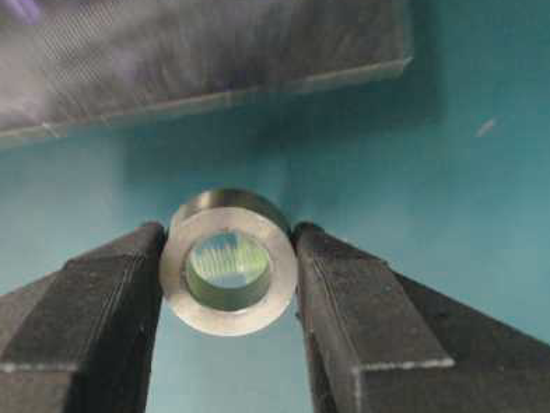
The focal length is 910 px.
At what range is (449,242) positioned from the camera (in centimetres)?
18.7

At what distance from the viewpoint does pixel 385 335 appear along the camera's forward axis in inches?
3.95

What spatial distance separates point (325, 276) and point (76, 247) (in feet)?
0.248

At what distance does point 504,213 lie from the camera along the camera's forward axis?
18.6 cm

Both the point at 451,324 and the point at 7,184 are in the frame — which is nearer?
the point at 451,324

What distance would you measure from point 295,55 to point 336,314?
0.170 feet

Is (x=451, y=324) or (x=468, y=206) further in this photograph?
(x=468, y=206)

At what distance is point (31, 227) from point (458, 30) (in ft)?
0.300

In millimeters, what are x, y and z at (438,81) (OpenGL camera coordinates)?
(31, 24, -176)

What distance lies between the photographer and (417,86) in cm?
17.6

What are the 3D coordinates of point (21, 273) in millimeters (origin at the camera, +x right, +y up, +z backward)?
(-52, -14, -184)

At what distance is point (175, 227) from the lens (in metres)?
0.153

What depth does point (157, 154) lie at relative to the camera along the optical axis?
0.582 feet

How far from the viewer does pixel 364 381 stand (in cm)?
9.4

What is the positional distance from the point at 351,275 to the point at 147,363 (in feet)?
0.125

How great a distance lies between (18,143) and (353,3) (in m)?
0.072

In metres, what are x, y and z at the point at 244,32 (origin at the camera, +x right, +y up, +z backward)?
(-0.005, 0.028, -0.145)

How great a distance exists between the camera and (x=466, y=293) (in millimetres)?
191

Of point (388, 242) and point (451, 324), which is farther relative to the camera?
point (388, 242)

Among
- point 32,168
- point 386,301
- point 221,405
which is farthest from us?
point 221,405

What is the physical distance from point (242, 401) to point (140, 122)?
6.5 centimetres

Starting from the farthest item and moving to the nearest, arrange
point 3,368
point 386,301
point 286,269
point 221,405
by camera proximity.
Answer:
point 221,405 → point 286,269 → point 386,301 → point 3,368

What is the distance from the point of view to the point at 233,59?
0.481 feet
